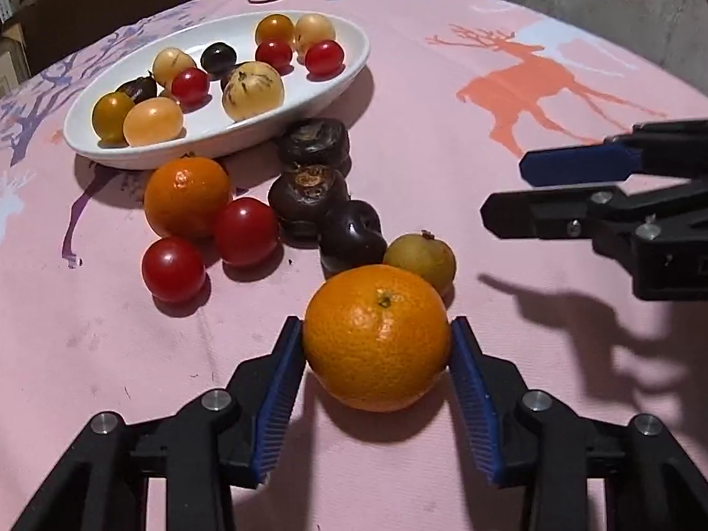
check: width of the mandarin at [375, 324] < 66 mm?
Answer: yes
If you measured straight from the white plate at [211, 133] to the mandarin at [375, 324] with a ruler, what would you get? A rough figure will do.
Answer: Around 14 cm, point to point.
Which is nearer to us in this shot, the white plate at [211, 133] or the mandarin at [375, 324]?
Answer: The mandarin is closest.
